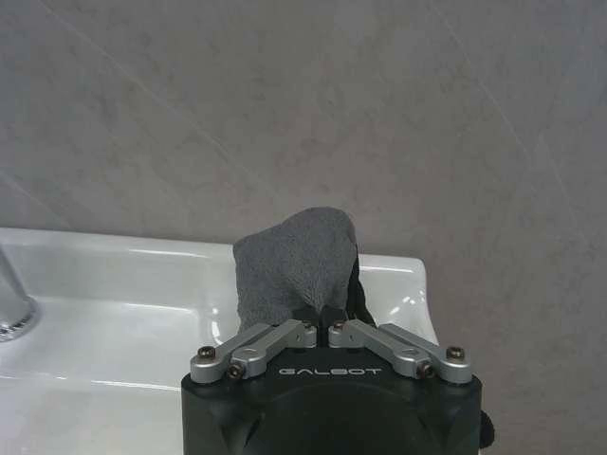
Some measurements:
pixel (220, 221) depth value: 15 inches
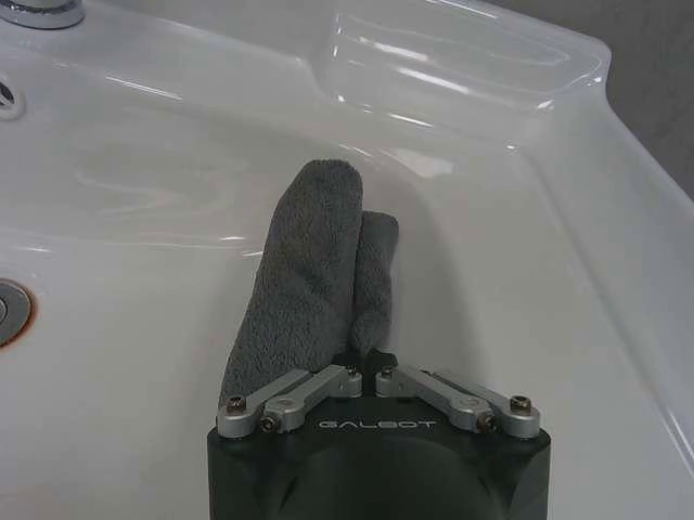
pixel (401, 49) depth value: 12 inches
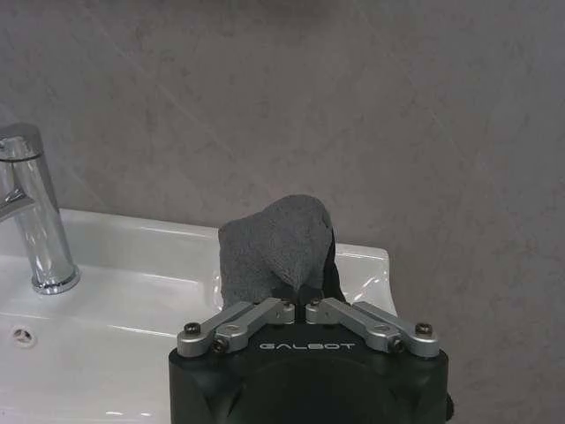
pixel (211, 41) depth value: 14 inches
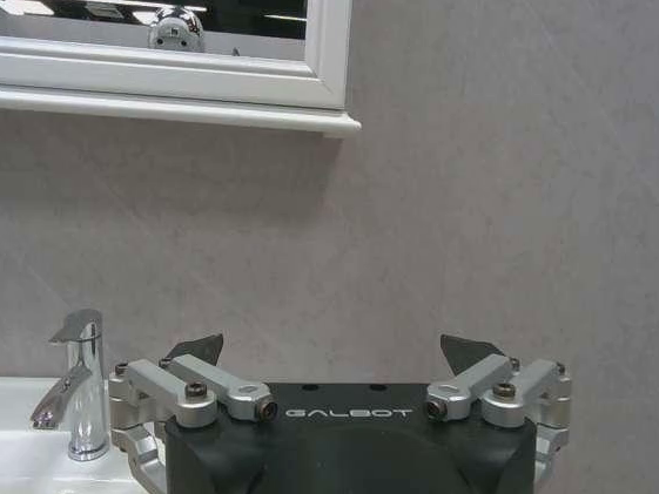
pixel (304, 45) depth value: 21 inches
